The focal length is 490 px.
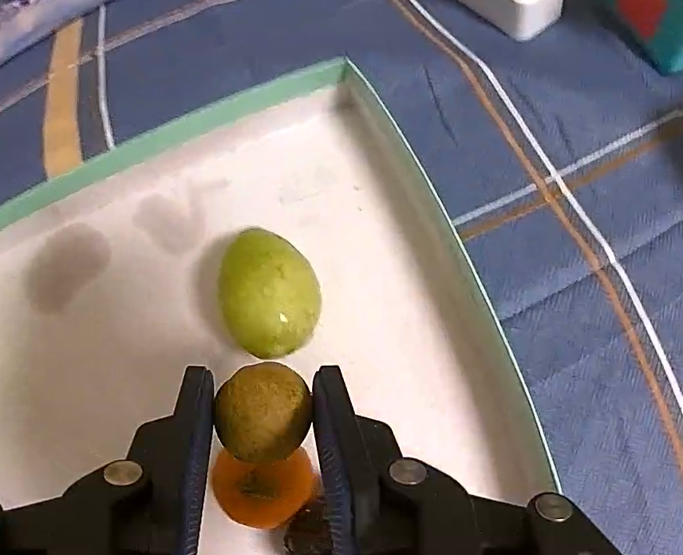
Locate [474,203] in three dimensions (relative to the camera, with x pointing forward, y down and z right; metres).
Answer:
(0.214, -0.032, 0.061)

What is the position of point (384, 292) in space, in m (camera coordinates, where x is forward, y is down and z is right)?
(0.202, 0.006, 0.018)

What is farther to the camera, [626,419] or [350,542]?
[626,419]

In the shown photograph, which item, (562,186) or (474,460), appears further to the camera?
(562,186)

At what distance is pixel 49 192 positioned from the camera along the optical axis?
220 mm

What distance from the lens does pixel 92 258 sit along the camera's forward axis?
0.748ft

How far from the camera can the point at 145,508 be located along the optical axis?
69mm

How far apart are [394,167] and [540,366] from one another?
0.349 ft

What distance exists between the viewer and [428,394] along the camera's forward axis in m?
0.184

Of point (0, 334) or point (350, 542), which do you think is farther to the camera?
point (0, 334)

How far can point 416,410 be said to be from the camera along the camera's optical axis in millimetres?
182

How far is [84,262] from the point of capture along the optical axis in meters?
0.228

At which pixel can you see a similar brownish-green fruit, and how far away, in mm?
(264,414), 110 mm

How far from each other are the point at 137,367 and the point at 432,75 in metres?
0.204

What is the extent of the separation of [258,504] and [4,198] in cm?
24.3

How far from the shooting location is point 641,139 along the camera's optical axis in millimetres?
213

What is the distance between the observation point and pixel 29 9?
0.985 feet

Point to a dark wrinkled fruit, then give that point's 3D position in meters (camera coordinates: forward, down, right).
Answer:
(316, 553), at (0.139, 0.088, -0.005)

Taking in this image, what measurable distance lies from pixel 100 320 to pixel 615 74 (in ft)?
0.999
